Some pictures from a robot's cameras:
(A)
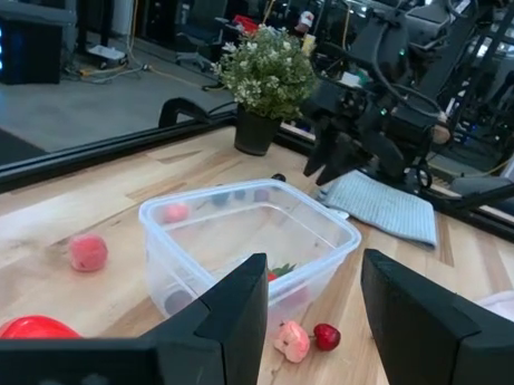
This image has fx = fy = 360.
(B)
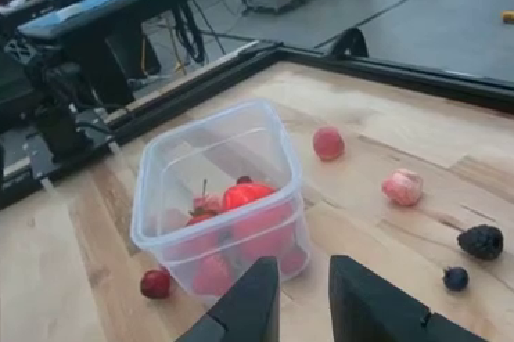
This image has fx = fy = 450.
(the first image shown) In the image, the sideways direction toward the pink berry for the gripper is left.
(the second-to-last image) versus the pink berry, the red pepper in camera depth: closer
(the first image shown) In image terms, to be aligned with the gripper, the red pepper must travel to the right.
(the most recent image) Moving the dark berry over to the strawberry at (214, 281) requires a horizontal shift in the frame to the left.
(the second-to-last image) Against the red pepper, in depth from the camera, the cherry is farther.
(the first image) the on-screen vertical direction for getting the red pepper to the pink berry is up
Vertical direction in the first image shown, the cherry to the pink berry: up.
